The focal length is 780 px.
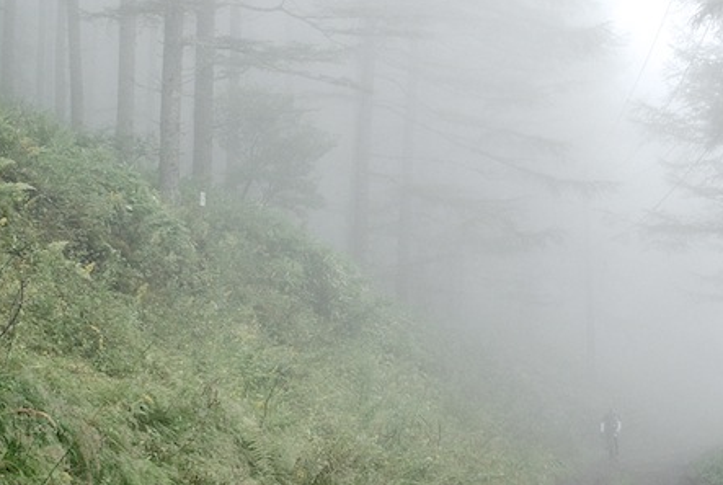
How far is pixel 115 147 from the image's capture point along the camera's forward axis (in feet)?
54.1

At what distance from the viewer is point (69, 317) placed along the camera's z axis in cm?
776

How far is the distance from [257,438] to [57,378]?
85.5 inches

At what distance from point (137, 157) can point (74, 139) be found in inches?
163

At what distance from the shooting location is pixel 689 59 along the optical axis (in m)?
21.0

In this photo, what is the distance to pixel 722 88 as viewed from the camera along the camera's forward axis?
66.1ft

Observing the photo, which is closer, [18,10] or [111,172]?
[111,172]

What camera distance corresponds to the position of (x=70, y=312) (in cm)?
783

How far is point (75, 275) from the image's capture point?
348 inches

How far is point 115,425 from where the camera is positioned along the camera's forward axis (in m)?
6.33

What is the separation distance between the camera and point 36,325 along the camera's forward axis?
7283 mm

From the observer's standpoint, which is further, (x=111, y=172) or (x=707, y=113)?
(x=707, y=113)

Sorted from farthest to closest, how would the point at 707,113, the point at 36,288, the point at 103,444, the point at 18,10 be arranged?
the point at 18,10
the point at 707,113
the point at 36,288
the point at 103,444

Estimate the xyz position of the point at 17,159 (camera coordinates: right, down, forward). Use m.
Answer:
(-4.32, -1.05, 10.07)

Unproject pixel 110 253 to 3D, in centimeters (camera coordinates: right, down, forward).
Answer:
(-317, 14, 1008)

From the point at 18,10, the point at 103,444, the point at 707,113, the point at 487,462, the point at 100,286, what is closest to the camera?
the point at 103,444

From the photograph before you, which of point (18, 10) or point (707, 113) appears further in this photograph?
point (18, 10)

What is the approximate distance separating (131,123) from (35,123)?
6.84 m

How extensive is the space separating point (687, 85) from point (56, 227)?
1746 centimetres

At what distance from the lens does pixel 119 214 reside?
10990 millimetres

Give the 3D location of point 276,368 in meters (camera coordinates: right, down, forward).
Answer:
(-1.14, 1.71, 10.71)

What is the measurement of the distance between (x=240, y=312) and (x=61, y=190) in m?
3.24

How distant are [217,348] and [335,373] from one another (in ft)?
10.0
